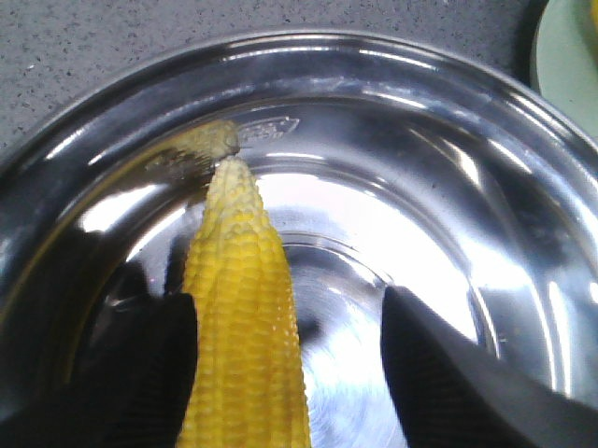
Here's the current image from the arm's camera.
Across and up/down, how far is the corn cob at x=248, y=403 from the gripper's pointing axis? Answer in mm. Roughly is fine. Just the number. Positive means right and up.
-13, -42
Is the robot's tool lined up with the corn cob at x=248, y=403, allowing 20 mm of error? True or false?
false
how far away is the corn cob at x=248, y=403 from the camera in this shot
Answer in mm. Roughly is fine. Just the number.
148
